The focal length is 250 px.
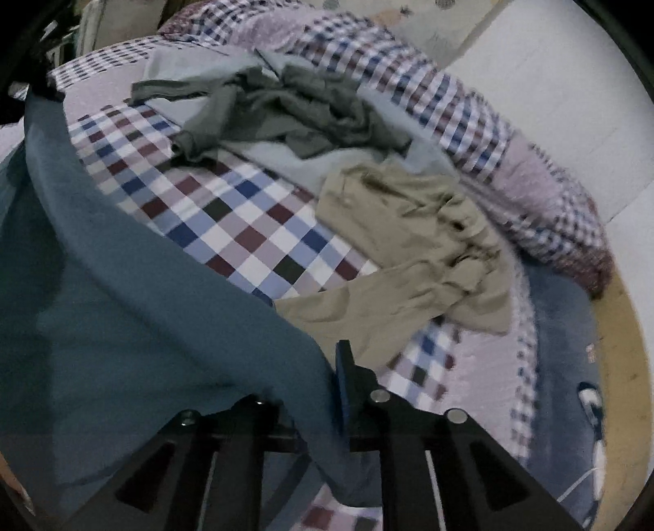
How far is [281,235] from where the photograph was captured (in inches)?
10.03

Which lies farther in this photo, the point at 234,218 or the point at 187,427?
the point at 234,218

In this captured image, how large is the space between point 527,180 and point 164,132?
80.9 cm

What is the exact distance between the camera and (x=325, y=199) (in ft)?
0.955

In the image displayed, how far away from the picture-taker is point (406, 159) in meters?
0.395

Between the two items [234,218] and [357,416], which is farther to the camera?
[234,218]

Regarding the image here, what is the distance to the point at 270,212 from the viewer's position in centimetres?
26.1

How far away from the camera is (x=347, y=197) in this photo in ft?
0.968

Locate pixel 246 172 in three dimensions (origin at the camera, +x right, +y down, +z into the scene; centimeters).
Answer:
(-9.3, -13.5, 27.4)

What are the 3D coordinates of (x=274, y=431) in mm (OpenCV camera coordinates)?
(-15, 45, 65)

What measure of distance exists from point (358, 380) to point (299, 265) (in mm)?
175

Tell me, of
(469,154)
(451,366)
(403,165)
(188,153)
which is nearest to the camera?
(188,153)

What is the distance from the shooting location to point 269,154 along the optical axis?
0.300 meters

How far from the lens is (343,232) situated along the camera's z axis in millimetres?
288

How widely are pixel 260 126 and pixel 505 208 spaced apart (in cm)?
64.9

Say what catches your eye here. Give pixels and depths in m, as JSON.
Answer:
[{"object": "checked bed", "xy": [245, 221], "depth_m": 0.244}]

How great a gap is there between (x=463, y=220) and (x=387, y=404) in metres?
0.345

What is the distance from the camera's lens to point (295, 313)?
9.09 inches
